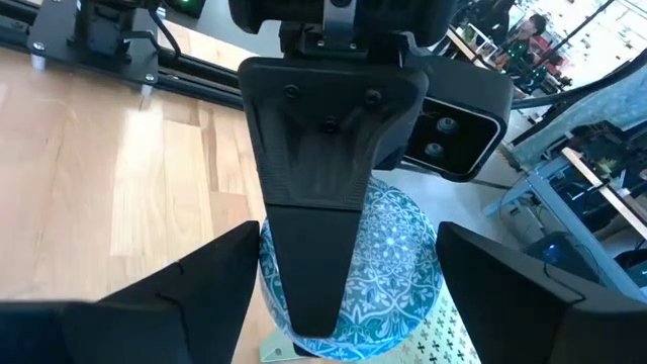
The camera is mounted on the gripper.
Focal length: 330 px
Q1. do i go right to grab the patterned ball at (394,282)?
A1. yes

